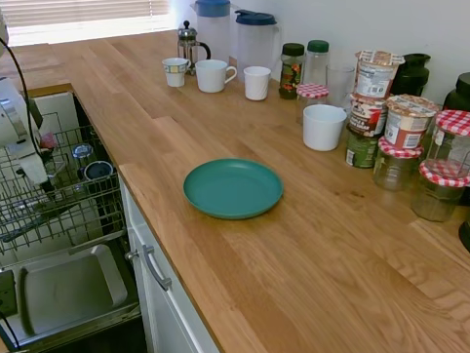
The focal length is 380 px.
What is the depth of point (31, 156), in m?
0.933
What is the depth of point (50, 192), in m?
1.073
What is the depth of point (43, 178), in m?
0.956
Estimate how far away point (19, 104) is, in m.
0.843
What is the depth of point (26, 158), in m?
0.929
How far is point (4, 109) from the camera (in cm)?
82.9
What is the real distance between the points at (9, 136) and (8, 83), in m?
0.139
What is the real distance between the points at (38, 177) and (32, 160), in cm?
4.8
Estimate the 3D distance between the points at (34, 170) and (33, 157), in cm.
3.2
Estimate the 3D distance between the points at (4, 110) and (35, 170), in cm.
17.2
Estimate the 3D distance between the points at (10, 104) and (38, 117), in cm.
6.3
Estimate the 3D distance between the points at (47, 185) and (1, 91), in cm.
29.7
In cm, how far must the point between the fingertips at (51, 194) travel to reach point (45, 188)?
3.6
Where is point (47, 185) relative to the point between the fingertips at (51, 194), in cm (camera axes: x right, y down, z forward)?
0.4, -2.7, -3.3
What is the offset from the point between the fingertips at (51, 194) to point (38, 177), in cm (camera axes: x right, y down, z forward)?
3.1, -5.1, -14.0
